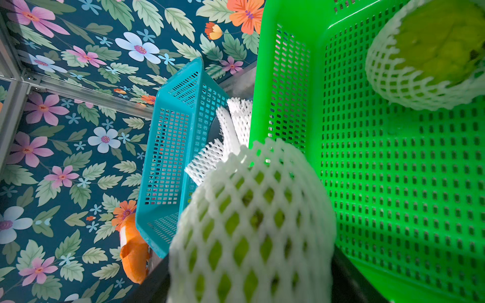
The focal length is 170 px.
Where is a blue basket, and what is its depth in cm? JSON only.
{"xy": [184, 131], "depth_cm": 53.3}
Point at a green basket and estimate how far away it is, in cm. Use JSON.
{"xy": [396, 161], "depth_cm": 17.9}
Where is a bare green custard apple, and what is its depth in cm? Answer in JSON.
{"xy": [440, 38], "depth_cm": 11.4}
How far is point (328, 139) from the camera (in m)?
0.23
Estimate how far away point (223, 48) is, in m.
0.38
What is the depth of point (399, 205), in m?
0.17
